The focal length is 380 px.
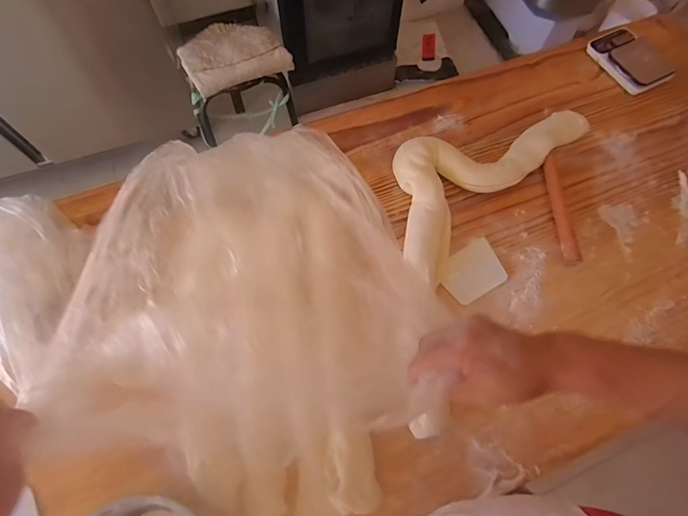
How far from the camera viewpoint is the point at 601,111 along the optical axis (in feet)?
2.709

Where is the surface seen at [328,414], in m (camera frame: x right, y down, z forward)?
(-0.025, 0.248, 0.600)

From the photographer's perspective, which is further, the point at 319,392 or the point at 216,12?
the point at 216,12

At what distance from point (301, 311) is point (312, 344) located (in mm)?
58

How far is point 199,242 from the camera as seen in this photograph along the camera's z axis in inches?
15.99

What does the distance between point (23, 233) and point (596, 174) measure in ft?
3.543

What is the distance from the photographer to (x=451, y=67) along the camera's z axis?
172.4 cm

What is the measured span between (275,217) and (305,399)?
300 millimetres

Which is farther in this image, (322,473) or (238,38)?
(238,38)

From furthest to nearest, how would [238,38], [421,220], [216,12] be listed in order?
[216,12], [238,38], [421,220]

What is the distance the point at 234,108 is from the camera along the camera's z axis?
5.416ft

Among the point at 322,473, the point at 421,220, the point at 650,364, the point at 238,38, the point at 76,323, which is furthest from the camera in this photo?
the point at 238,38

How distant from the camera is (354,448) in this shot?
57.5 centimetres

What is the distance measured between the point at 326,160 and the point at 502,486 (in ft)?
1.806

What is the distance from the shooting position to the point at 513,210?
75.1 centimetres

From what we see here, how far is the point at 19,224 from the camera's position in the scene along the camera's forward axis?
64.8 centimetres

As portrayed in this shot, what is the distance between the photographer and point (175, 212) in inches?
16.17

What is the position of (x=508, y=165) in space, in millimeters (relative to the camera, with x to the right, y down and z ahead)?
(338, -191, 781)

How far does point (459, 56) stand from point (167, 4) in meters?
1.295

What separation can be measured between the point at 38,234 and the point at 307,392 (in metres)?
0.534

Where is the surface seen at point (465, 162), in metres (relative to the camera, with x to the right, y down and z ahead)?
(0.247, -0.195, 0.775)

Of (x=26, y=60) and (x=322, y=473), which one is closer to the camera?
(x=322, y=473)

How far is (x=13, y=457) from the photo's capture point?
31.1cm
